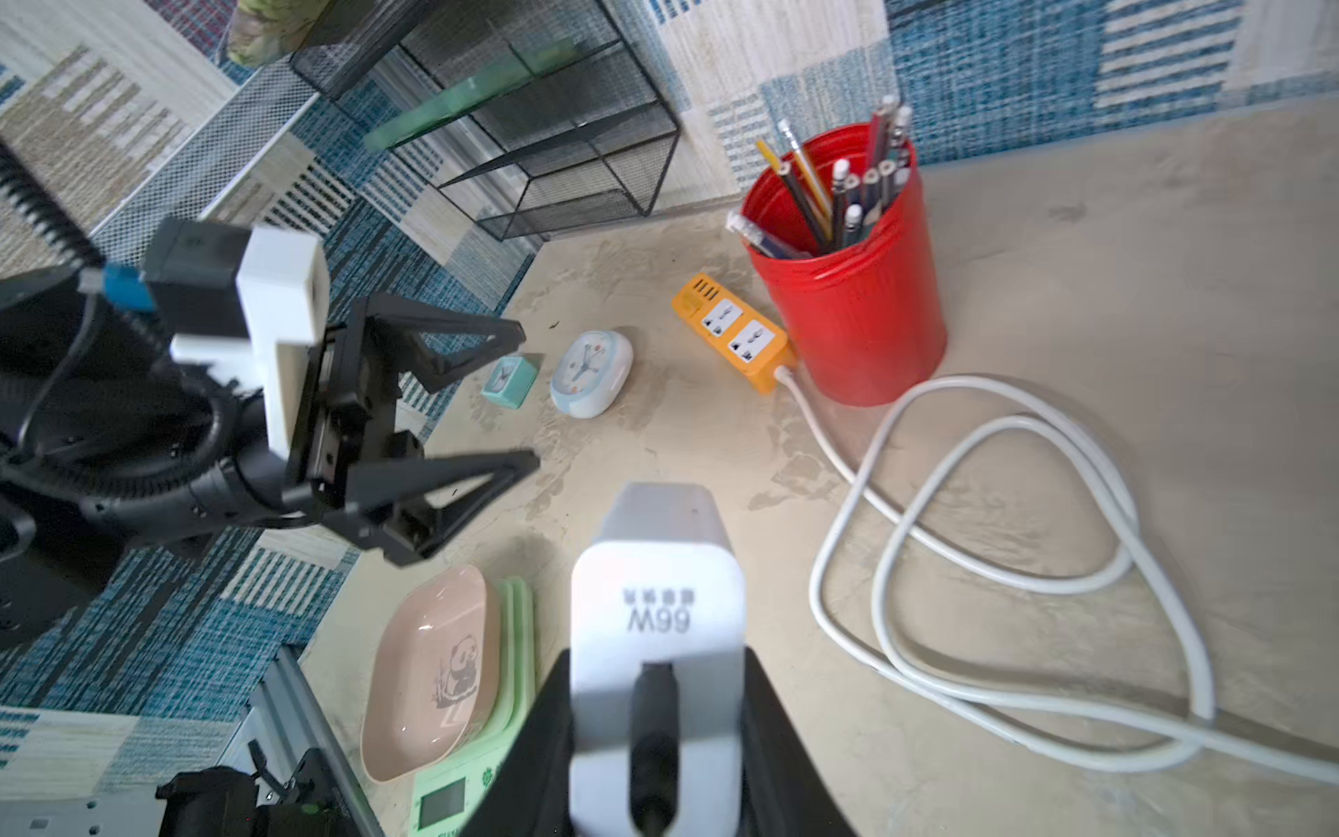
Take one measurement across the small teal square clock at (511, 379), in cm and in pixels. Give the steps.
Physical size ≈ 6.7 cm
Opposite edges: (498, 403), (523, 357)
Size in the image = sqrt((523 - 498)^2 + (403 - 357)^2) = 52 px
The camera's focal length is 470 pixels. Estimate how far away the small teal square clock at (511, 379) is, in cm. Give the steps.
Depth = focal length * physical size / size in the image = 470 * 6.7 / 52 = 60.6 cm
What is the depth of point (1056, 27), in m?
0.359
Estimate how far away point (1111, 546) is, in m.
0.257
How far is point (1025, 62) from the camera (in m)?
0.383
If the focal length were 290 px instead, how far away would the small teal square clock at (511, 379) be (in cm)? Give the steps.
Depth = focal length * physical size / size in the image = 290 * 6.7 / 52 = 37.4 cm
